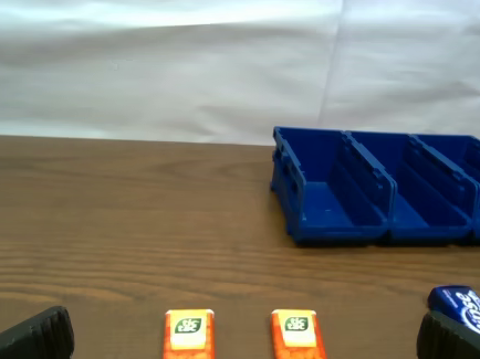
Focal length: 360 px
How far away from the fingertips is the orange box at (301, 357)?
18.5 cm.
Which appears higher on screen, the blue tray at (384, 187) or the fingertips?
The blue tray at (384, 187).
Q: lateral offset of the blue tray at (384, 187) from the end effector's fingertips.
13.4 cm right.
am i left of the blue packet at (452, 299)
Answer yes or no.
Yes.
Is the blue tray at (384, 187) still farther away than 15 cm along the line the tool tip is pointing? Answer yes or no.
Yes.
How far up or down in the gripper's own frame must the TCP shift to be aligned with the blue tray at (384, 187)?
8.0 cm down.
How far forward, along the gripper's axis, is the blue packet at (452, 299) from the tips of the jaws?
17.7 cm.
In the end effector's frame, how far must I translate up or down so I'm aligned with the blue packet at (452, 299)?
14.1 cm down.
